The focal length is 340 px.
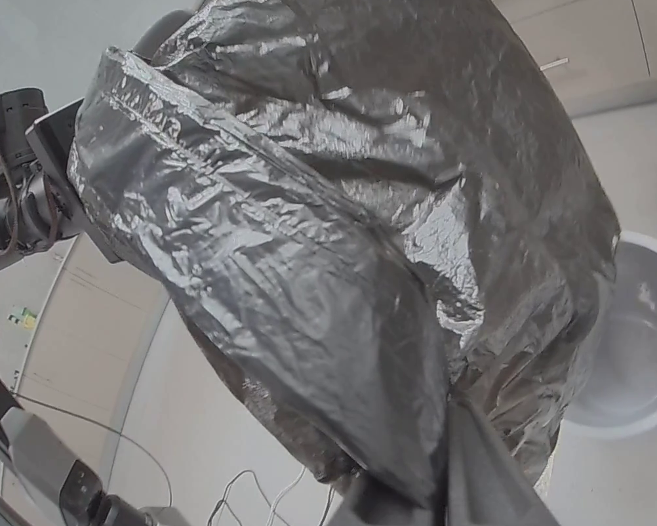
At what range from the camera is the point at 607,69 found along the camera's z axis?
0.444 meters

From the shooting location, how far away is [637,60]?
1.274 ft

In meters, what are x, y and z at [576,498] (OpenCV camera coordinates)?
(0.344, 0.386, 0.380)

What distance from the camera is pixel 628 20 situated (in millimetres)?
336

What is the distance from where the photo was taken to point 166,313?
103.35 inches

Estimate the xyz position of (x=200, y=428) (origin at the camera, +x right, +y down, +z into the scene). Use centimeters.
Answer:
(-57.1, 70.2, 143.4)

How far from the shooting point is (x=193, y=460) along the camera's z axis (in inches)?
54.27

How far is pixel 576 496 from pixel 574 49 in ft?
2.623

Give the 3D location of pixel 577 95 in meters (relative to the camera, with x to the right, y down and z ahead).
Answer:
(0.518, -0.357, 0.535)

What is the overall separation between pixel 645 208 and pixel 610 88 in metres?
0.273

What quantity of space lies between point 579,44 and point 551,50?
59 millimetres

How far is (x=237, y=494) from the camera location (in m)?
1.057

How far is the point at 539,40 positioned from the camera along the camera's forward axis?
476mm

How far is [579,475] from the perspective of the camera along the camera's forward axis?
39.2cm

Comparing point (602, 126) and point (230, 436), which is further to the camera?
point (230, 436)

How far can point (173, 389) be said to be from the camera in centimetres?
187.0

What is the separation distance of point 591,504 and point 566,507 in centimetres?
4.0

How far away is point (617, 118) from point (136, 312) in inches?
119.24

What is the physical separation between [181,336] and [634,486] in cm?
223.1
